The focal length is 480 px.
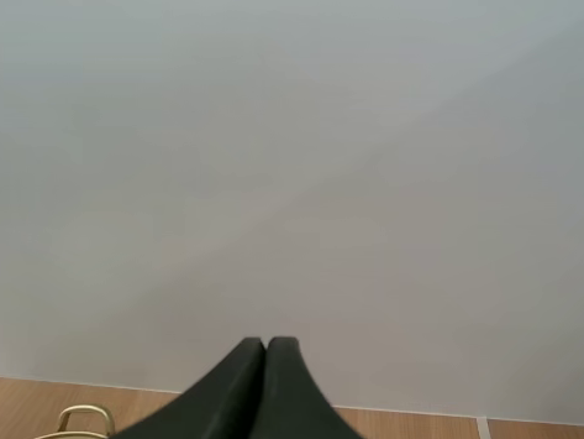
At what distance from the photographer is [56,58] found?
1.262 feet

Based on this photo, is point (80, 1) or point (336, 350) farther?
point (336, 350)

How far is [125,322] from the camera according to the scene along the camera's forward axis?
0.532m

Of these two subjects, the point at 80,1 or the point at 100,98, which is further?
the point at 100,98

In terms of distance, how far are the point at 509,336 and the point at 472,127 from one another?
0.231 m

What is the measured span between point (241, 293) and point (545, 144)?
1.012 feet

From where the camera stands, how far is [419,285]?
449 millimetres

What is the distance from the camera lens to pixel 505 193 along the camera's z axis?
38.7cm

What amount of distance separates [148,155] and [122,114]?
0.039 metres

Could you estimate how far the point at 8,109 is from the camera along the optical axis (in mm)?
414

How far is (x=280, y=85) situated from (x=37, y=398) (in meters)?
0.482

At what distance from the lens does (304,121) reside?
1.250 feet

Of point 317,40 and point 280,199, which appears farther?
point 280,199

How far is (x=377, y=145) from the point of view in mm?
382

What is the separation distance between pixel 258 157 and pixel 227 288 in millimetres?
150

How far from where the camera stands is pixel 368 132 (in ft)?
1.240

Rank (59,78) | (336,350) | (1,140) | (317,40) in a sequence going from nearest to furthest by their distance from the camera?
1. (317,40)
2. (59,78)
3. (1,140)
4. (336,350)

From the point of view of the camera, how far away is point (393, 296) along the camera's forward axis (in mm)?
460

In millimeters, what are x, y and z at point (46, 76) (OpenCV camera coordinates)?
(-195, -114, 394)

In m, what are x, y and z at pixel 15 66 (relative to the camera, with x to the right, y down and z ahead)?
(-0.218, -0.121, 0.393)

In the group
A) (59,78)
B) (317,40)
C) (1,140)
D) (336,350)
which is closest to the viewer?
(317,40)

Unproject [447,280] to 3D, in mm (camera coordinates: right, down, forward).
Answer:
(147, 57, 441)
